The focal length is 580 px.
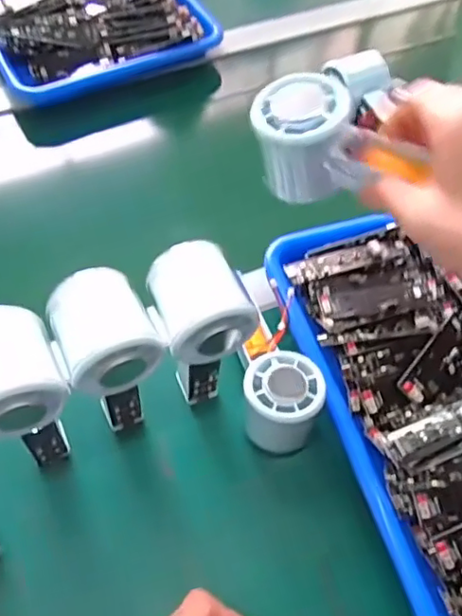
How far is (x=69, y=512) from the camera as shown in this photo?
415 mm

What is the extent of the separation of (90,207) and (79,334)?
43.43 inches

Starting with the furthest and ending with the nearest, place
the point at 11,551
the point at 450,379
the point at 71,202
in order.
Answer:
the point at 71,202
the point at 450,379
the point at 11,551

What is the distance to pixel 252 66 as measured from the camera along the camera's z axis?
3.494 ft

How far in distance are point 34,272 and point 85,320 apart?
1.060m

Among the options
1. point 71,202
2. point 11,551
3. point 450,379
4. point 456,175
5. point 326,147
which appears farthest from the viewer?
point 71,202

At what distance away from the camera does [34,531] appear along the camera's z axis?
1.340 ft

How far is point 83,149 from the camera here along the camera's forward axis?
1386 millimetres

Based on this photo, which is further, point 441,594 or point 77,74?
point 77,74

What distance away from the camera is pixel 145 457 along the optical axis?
1.451 feet

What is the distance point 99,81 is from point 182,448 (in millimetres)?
439

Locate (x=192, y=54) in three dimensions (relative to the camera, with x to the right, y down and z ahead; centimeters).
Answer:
(-4.5, -28.9, 68.3)

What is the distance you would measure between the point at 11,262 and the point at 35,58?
728 mm

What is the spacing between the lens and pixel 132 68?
0.672 m

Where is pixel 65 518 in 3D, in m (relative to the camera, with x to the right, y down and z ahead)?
(-0.120, 0.153, 0.413)

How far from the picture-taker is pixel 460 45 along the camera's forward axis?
1217 millimetres

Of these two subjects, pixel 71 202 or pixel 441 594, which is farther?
pixel 71 202

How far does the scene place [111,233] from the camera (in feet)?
4.671

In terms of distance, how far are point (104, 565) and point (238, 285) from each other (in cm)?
21.7

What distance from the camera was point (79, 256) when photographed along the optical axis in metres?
1.387

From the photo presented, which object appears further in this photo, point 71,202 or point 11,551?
point 71,202

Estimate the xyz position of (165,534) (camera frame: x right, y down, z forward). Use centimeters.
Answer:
(-4.8, 16.5, 41.8)

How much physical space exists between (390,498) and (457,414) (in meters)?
0.081
